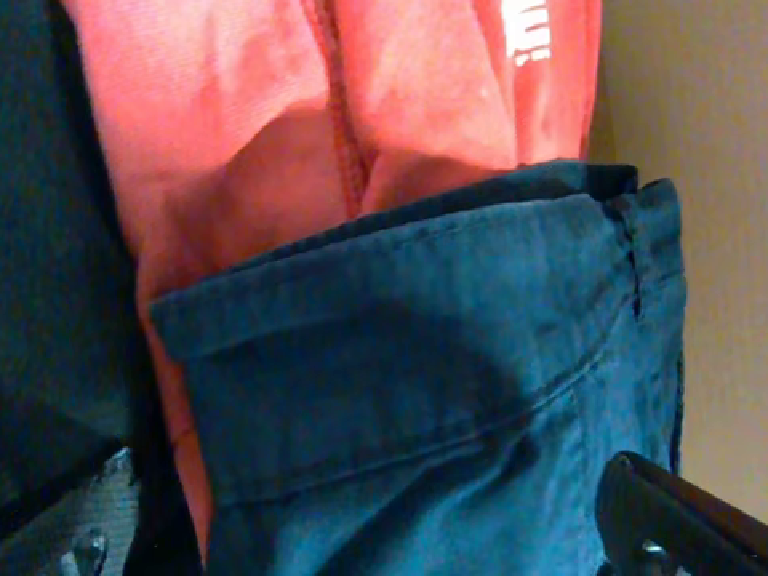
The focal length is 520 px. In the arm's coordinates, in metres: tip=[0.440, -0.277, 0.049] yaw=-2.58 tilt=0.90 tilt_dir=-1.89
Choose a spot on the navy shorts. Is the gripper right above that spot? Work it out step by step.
Navy shorts: at (453, 368)
Where the gripper would land: (367, 477)
Gap right in the picture ≈ 0.011 m
Gap up in the picture ≈ 0.019 m
Picture right, in the arm's axes = (cos(yaw), sin(yaw)) = (cos(-2.58), sin(-2.58)) = (-0.846, -0.533)
Picture up, in the arm's axes = (-sin(yaw), cos(yaw)) = (0.533, -0.846)
Move = gap right × picture right + gap up × picture up = 0.011 × (-0.846, -0.533) + 0.019 × (0.533, -0.846) = (0.001, -0.022) m
Goal = tip + move = (0.440, -0.277) + (0.001, -0.022) = (0.441, -0.299) m
Distance to move = √(0.001² + (-0.022)²) = 0.022 m
Lined up (within 0.02 m)? 0.022 ≥ 0.02, so no
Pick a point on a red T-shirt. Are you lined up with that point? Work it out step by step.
Red T-shirt: at (343, 146)
Where the gripper would land: (367, 477)
Gap right in the picture ≈ 0.002 m
Gap up in the picture ≈ 0.065 m
Picture right, in the arm's axes = (cos(yaw), sin(yaw)) = (cos(-2.58), sin(-2.58)) = (-0.846, -0.533)
Picture up, in the arm's axes = (-sin(yaw), cos(yaw)) = (0.533, -0.846)
Move = gap right × picture right + gap up × picture up = 0.002 × (-0.846, -0.533) + 0.065 × (0.533, -0.846) = (0.033, -0.056) m
Goal = tip + move = (0.440, -0.277) + (0.033, -0.056) = (0.473, -0.333) m
Distance to move = √(0.033² + (-0.056)²) = 0.065 m
Lined up (within 0.02 m)? 0.065 ≥ 0.02, so no
